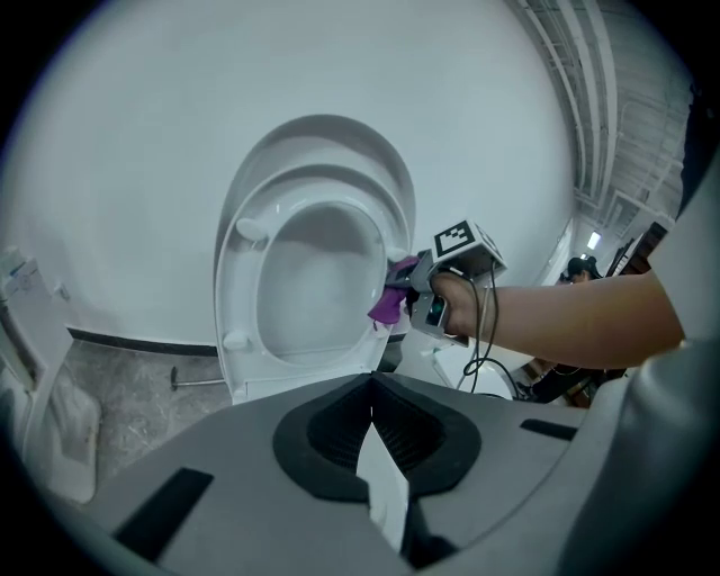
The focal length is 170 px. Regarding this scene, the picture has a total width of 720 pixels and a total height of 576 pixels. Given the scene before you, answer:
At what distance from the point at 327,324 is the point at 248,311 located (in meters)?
0.202

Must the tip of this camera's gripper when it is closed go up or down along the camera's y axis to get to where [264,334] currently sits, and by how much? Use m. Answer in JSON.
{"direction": "down", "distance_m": 0.054}

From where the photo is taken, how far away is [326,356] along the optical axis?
0.435 metres

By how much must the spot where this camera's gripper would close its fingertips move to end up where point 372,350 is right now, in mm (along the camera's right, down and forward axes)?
(15, 138, 383)

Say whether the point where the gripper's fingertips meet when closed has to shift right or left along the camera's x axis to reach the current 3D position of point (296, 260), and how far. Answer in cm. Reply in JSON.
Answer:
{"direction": "left", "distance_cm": 14.0}

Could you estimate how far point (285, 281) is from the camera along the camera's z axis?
1.045ft

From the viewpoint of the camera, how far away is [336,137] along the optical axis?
0.232 meters

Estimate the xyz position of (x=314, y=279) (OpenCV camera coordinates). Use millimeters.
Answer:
(-106, -15, 346)

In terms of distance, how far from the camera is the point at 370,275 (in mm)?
402

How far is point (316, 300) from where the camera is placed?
37.1 cm

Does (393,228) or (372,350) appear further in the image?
(372,350)

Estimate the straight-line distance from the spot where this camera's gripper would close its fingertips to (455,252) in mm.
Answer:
165

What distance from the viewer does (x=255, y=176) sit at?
203 millimetres

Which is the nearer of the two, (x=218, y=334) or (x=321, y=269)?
(x=218, y=334)

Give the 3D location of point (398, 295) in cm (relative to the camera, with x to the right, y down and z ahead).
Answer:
(6.3, 1.6, 31.4)

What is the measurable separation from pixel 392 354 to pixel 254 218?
0.925 metres

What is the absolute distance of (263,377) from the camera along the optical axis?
1.115ft

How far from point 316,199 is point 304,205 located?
0.020 meters

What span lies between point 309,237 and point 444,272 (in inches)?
9.36

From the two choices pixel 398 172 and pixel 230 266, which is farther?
pixel 398 172

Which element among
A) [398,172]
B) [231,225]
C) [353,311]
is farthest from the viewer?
[353,311]

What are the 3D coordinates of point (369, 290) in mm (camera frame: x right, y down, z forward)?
(11, 10, 422)

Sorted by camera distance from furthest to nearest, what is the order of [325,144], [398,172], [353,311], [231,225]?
[353,311] > [398,172] > [325,144] > [231,225]

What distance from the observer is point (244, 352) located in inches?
11.12

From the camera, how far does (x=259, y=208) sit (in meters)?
0.194

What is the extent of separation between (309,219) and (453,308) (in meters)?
0.273

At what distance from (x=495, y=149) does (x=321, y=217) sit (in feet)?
3.381
